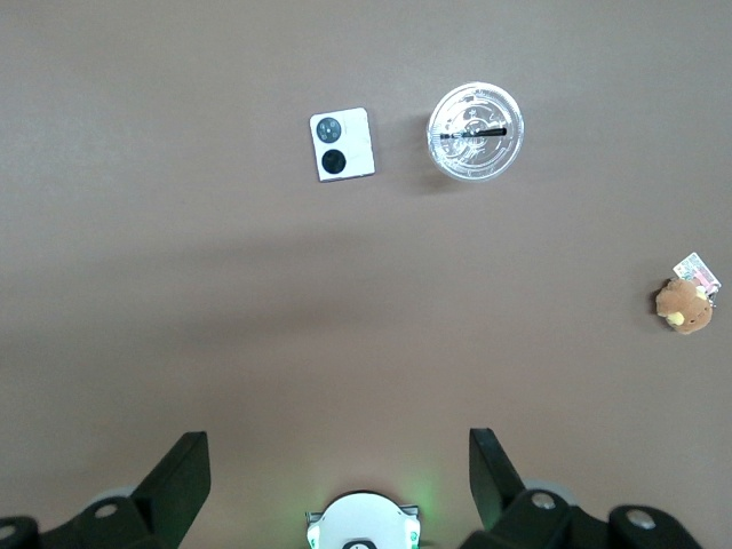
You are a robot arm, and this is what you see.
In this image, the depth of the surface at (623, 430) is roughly 69 centimetres.
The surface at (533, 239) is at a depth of 62 centimetres.
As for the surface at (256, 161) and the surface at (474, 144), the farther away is the surface at (256, 161).
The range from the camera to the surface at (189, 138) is 59 centimetres.
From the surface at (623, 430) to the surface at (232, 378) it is 62 centimetres.
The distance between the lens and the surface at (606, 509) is 73 centimetres.
